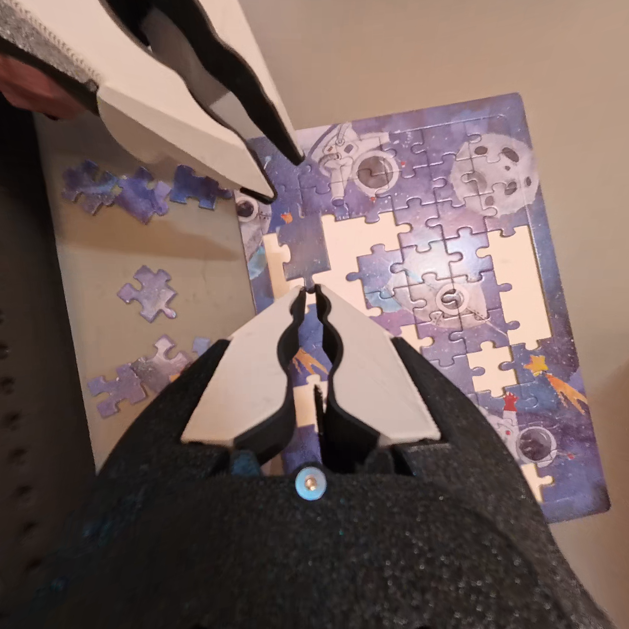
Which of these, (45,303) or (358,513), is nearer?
(358,513)

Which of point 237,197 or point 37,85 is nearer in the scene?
point 37,85

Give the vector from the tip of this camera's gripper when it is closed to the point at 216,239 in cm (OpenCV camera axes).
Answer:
(-6.8, -3.8, 3.3)

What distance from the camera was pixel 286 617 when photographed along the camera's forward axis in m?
0.037

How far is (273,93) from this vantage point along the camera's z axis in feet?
0.360

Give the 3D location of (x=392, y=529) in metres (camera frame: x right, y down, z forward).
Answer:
(0.013, 0.037, 0.045)

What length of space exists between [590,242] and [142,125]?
0.899ft

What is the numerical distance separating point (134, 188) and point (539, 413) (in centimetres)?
32.2

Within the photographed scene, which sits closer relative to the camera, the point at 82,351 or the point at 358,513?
the point at 358,513

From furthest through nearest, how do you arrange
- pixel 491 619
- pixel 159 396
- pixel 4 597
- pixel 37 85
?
pixel 4 597 → pixel 37 85 → pixel 159 396 → pixel 491 619

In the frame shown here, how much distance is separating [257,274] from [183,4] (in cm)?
12.2

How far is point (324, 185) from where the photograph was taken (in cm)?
18.7

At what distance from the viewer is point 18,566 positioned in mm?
152

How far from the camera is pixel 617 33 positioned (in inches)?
7.63

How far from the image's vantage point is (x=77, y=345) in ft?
0.589

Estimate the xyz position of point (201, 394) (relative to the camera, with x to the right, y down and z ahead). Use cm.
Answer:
(-3.2, 2.2, 7.4)

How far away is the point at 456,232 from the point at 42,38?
210 millimetres

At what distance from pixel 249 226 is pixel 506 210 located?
18.3 centimetres

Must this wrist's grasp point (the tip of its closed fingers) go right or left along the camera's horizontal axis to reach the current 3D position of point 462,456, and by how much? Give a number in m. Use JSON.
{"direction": "right", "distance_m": 0.034}

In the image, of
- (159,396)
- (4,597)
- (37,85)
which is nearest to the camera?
(159,396)

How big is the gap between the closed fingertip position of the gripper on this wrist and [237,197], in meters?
0.092

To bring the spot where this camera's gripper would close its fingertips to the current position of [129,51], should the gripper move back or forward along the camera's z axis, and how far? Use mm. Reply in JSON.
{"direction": "back", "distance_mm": 70}

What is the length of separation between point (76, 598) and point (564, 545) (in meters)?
0.275

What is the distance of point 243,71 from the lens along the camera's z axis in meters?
0.105

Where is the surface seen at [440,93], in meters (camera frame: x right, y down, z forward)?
(0.091, -0.160, 0.191)

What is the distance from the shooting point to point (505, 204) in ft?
0.618

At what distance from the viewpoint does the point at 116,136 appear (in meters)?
0.117
